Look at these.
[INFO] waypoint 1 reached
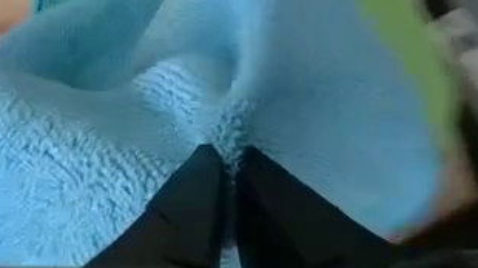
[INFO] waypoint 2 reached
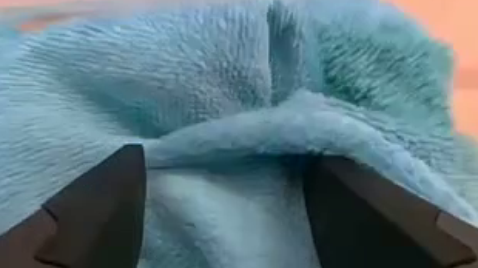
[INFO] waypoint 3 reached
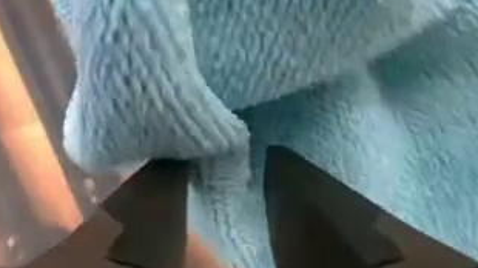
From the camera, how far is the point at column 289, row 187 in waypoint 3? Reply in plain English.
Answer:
About 90 mm.
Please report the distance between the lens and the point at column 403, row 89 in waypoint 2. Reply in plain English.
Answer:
Depth: 127 mm.
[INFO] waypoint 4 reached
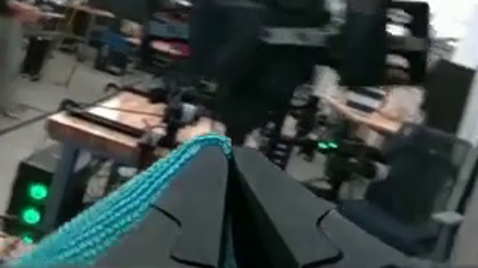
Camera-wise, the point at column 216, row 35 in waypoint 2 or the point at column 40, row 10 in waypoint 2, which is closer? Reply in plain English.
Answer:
The point at column 216, row 35 in waypoint 2 is closer.
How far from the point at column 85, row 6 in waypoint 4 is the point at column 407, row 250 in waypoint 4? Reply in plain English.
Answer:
They're about 4258 mm apart.
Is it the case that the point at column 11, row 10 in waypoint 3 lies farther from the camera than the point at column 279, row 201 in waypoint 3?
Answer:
Yep
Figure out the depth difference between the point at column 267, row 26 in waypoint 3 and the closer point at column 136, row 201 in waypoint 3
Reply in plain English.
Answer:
I'd say 30 mm.
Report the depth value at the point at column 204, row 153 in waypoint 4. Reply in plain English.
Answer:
Estimated at 99 mm.
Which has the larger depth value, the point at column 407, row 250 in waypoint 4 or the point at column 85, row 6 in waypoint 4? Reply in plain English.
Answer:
The point at column 85, row 6 in waypoint 4.
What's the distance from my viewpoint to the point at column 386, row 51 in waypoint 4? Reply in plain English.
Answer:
316 mm or so.
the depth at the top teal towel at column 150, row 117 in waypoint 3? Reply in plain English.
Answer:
Depth: 93 mm.
